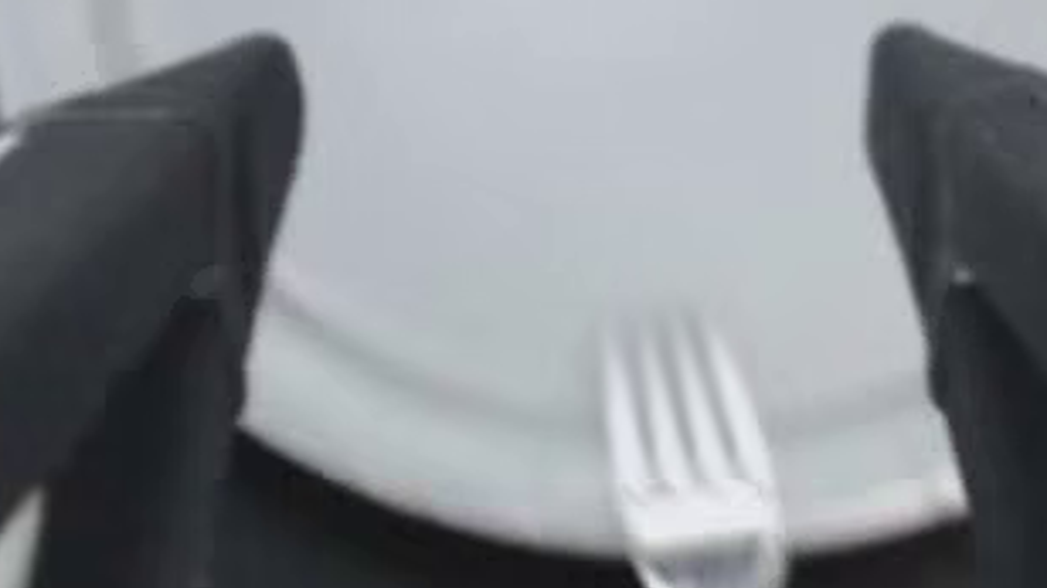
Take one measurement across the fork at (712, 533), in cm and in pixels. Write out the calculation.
Real size ≈ 2.6 cm
Opposite edges: (625, 551), (782, 520)
Size in the image = √((782 - 625)² + (551 - 520)²) = 160 px
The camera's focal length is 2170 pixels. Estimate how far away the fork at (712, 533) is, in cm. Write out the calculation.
Depth = focal length · real size / size in the image = 2170 · 2.6 / 160 = 35.3 cm
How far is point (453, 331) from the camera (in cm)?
38.7
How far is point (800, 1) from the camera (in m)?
0.432
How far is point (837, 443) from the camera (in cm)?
37.0
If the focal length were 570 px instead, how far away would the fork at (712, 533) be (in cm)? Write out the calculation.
Depth = focal length · real size / size in the image = 570 · 2.6 / 160 = 9.3 cm
